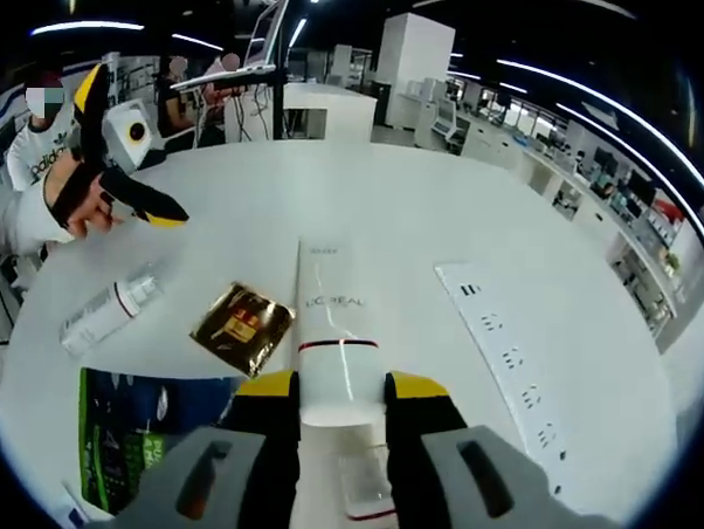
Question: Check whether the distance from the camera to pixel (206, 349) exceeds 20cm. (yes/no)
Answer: no

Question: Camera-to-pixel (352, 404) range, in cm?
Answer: 9.2cm

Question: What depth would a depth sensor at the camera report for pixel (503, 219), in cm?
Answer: 38.0cm

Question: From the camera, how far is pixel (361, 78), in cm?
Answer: 409.6cm

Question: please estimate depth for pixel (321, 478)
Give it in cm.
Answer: 10.2cm

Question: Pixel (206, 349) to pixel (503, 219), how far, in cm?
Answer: 46.6cm

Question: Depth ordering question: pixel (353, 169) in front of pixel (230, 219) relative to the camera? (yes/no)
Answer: no

